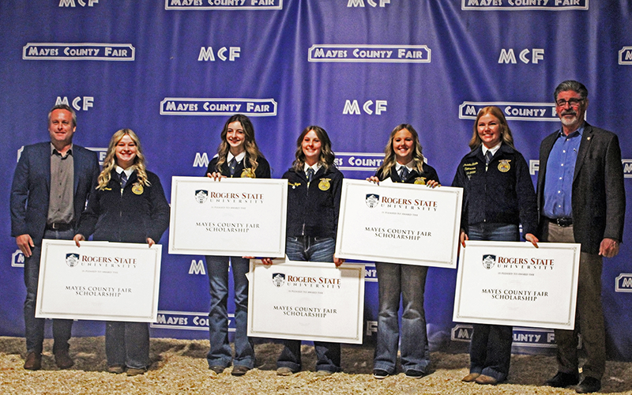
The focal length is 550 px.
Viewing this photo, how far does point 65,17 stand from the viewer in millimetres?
4301

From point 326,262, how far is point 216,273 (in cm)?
70

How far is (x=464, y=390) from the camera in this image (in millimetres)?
3176

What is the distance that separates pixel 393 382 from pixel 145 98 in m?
2.77

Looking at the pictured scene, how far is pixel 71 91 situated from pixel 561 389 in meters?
4.04

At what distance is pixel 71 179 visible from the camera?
11.7ft

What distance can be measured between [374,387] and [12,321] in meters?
2.89

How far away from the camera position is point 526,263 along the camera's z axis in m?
3.21

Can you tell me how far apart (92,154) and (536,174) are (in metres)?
3.13

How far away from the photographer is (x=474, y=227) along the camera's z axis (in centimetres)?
329

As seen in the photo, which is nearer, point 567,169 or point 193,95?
point 567,169

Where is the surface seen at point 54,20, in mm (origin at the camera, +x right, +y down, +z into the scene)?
(-2066, -1399, 4309)

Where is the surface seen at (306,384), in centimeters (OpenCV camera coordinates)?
(-5, 112, 327)

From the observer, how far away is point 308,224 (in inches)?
131

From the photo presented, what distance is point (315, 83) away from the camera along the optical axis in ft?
13.5

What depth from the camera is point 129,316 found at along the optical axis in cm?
340

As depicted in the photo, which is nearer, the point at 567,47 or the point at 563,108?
the point at 563,108

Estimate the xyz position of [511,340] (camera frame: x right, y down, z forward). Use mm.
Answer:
(1158, 849, 3236)

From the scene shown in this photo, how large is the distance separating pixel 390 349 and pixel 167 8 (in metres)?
3.03

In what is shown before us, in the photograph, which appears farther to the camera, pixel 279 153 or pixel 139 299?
pixel 279 153

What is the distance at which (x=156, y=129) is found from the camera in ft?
13.9
